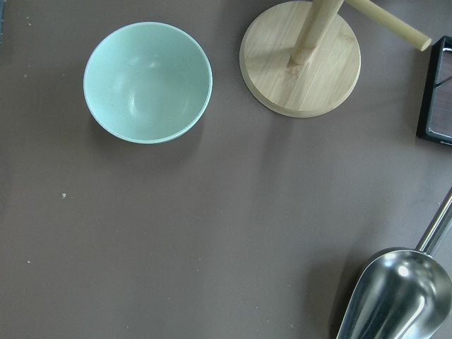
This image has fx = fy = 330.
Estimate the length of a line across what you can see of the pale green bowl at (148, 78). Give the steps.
Physical size ~ 13.4 cm
Edges: (83, 82), (212, 82)
Size in pixels = 212 - 83 = 129 px
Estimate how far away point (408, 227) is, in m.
0.384
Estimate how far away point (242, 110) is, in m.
0.400
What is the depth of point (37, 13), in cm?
41.2
